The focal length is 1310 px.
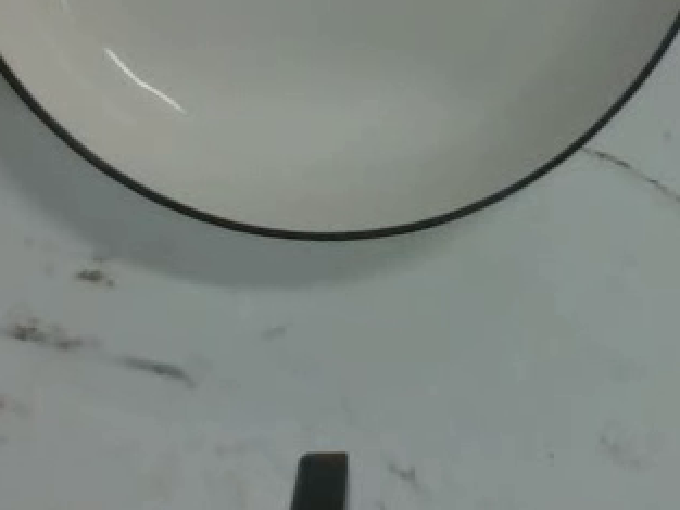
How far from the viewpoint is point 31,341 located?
329 millimetres

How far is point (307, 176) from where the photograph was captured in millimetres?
317

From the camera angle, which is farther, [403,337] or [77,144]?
[403,337]

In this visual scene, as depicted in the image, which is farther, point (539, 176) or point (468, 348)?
point (468, 348)

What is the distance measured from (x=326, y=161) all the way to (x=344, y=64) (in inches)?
0.96

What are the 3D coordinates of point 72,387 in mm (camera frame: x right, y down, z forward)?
(-66, 33, 329)

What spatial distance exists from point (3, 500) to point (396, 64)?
14.5 cm

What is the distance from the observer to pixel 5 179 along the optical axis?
32.7cm

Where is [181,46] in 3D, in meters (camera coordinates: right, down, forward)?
(-0.038, -0.050, 0.320)

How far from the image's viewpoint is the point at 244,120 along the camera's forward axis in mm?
320

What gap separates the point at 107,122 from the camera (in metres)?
0.310

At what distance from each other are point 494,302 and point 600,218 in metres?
0.034

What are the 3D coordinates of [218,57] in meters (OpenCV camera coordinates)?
(-0.029, -0.048, 0.320)

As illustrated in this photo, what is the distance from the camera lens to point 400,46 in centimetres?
31.9

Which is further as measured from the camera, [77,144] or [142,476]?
[142,476]

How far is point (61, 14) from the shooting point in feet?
1.031

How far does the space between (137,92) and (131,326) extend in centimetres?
5.8

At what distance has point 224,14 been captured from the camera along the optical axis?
320 millimetres

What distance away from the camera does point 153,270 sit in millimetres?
327

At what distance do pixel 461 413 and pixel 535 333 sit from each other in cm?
2.7
